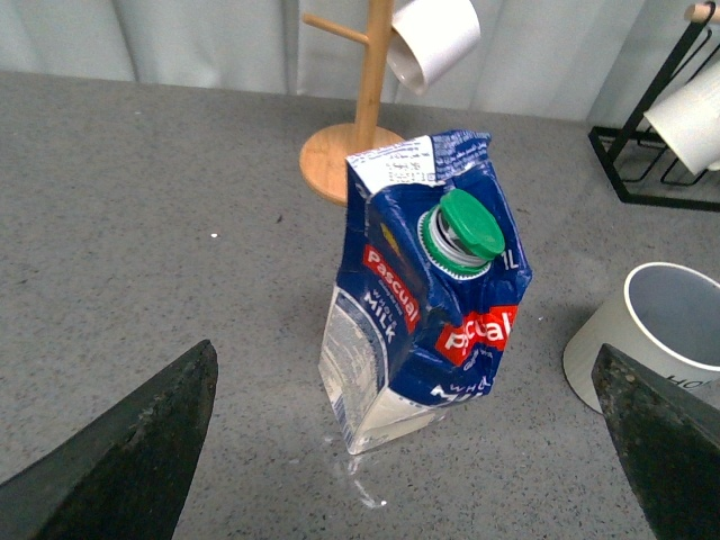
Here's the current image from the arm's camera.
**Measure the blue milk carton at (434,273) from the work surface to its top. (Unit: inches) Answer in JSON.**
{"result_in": 7.9}

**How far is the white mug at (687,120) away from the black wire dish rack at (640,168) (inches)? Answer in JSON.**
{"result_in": 5.0}

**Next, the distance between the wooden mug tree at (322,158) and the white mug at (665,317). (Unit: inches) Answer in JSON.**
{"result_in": 13.2}

